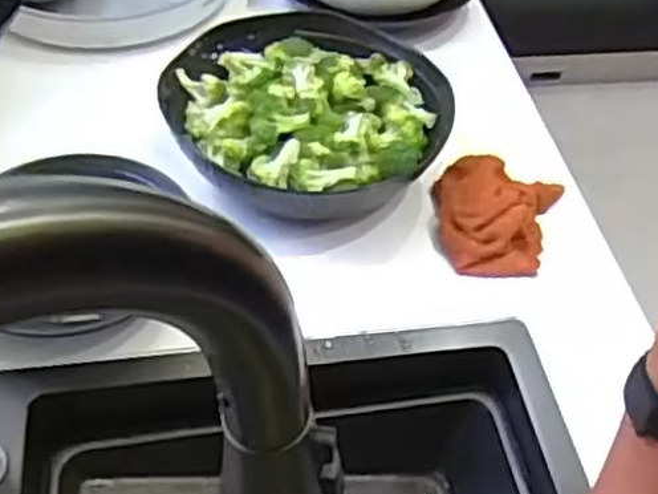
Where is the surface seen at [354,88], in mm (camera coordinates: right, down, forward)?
(24, -149, 823)

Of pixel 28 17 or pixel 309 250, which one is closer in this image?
pixel 309 250

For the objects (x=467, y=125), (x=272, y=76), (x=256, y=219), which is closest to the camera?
(x=256, y=219)

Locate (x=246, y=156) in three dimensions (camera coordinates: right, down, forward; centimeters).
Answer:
(-7.0, -7.8, 74.7)

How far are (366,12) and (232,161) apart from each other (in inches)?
12.60

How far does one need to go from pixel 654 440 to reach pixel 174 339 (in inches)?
14.56

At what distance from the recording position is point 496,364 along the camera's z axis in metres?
0.705

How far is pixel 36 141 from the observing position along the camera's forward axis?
1054 mm

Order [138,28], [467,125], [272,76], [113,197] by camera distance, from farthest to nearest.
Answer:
[467,125], [138,28], [272,76], [113,197]

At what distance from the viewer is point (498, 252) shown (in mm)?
745

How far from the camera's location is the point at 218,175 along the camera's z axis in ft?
2.370

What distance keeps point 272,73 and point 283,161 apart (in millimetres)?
125

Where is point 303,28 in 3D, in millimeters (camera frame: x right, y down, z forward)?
(-26, -216, 867)

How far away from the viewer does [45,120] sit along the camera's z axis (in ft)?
3.369

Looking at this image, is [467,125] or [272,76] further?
[467,125]

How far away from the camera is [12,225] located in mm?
160

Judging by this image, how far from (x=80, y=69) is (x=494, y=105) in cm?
47.3

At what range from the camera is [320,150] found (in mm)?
754

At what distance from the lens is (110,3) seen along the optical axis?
98.1 cm

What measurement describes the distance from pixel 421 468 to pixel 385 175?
24.4 centimetres

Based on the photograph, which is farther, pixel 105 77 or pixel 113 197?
pixel 105 77

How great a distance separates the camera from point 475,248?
0.744m

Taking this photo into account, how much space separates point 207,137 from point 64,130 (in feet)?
1.175
